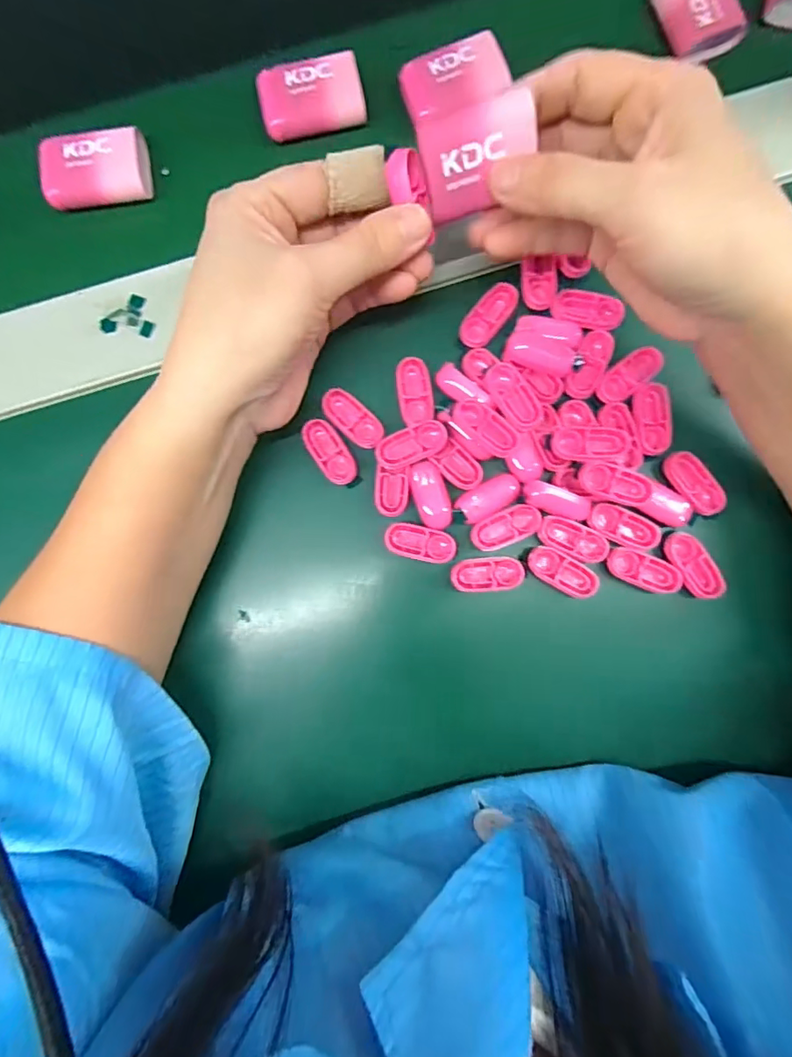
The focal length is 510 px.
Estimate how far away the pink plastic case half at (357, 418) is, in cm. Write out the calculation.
Opposite edges: (324, 394), (379, 444)
Physical size: about 3.6 cm
Size in the image = sqrt((379 - 324)^2 + (444 - 394)^2) = 74 px
Depth = focal length * physical size / size in the image = 510 * 3.6 / 74 = 24.8 cm
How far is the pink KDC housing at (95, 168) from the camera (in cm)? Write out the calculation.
Opposite edges: (39, 178), (151, 162)
Physical size: about 5.7 cm
Size in the image = sqrt((151 - 39)^2 + (178 - 162)^2) = 113 px
Depth = focal length * physical size / size in the image = 510 * 5.7 / 113 = 25.7 cm
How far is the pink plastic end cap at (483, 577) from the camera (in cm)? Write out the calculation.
Opposite edges: (450, 576), (525, 573)
Physical size: about 3.6 cm
Size in the image = sqrt((525 - 450)^2 + (576 - 573)^2) = 75 px
Depth = focal length * physical size / size in the image = 510 * 3.6 / 75 = 24.5 cm
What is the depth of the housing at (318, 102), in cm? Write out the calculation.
Opposite edges: (259, 109), (363, 87)
Physical size: about 5.3 cm
Size in the image = sqrt((363 - 259)^2 + (109 - 87)^2) = 106 px
Depth = focal length * physical size / size in the image = 510 * 5.3 / 106 = 25.5 cm
